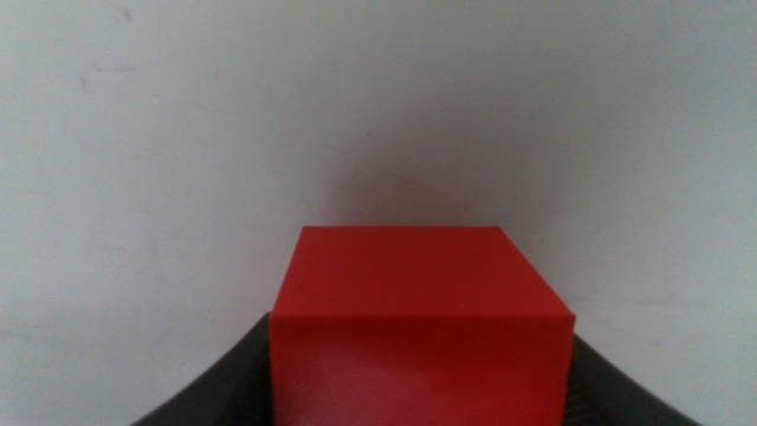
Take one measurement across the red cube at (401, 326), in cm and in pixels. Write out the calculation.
Physical size ~ 4.9 cm
Opposite edges: (270, 326), (571, 326)
Size in the image = 571 - 270 = 301 px
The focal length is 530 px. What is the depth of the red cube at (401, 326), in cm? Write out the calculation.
Distance from the camera = focal length * physical size / size in the image = 530 * 4.9 / 301 = 8.6 cm
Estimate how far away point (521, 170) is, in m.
0.137
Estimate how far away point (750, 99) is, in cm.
13.5
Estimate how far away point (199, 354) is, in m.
0.145
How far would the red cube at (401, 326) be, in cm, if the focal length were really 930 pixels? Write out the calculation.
Distance from the camera = focal length * physical size / size in the image = 930 * 4.9 / 301 = 15.1 cm
